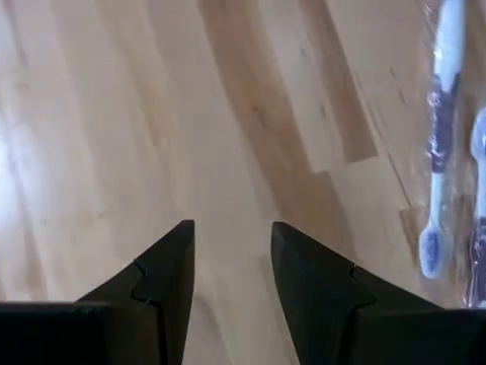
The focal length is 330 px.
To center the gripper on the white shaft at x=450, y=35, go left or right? Right.
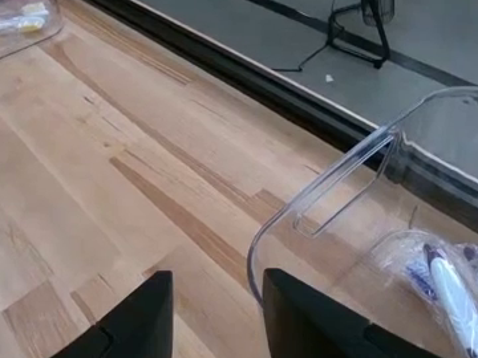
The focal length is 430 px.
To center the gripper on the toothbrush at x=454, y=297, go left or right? Right.
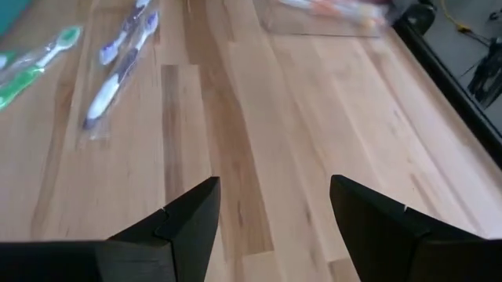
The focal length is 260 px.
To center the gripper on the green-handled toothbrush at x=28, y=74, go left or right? Left.
